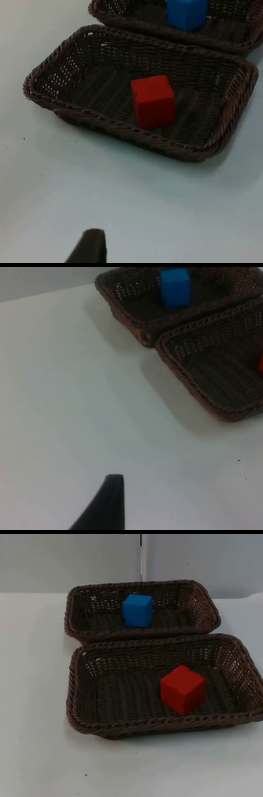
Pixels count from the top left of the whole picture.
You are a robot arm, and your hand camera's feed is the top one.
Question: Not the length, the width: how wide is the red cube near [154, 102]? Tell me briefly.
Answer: The physical width of the red cube near [154, 102] comes out to 5.5 cm.

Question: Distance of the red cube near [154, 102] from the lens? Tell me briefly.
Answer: The red cube near [154, 102] lies at roughly 49.5 cm from the camera.

